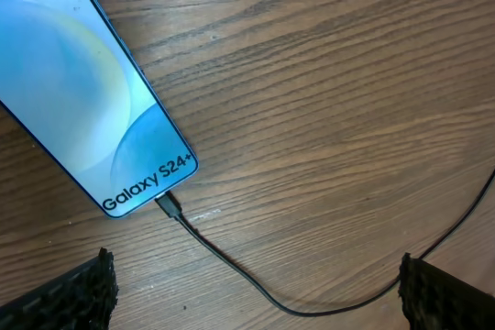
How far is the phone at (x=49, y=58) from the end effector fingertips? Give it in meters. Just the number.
0.163
